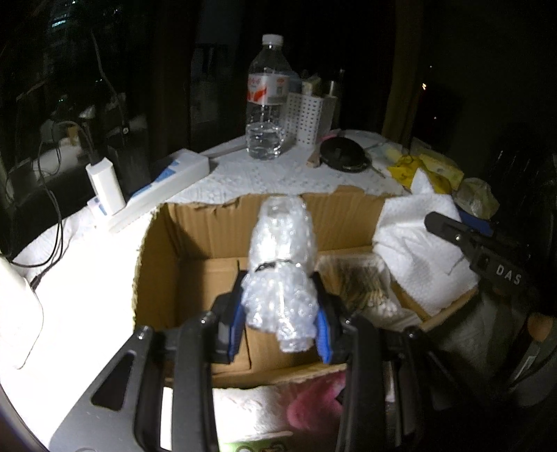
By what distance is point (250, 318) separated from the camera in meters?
0.09

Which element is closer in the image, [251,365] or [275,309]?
[275,309]

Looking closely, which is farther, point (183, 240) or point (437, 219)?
point (183, 240)

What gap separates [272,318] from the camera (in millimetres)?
82

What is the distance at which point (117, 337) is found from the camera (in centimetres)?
12.2

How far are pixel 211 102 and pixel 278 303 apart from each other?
16.68 inches

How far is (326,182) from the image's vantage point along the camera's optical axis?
332 mm

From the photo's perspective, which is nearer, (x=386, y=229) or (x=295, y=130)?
(x=386, y=229)

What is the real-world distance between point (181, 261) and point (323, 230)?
13.7 cm

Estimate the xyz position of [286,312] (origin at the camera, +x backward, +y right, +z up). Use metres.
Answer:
(-0.082, 0.004, -0.036)

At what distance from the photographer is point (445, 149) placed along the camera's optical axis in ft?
4.40

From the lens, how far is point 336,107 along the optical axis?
46.1cm

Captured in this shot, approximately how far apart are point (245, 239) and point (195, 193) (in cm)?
13.7

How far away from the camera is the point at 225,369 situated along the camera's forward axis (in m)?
0.12

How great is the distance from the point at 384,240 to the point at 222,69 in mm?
419

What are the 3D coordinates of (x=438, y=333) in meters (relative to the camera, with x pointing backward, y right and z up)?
(-0.148, 0.165, -0.111)

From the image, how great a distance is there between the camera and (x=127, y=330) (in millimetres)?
130

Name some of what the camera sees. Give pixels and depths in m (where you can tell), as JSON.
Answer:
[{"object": "white perforated basket", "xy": [306, 115], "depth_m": 0.385}, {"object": "black round case", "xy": [343, 155], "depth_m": 0.342}, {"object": "water bottle", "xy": [266, 104]}, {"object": "open cardboard box", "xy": [209, 223], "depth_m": 0.169}, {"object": "pink plush toy", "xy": [313, 403], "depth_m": 0.092}]
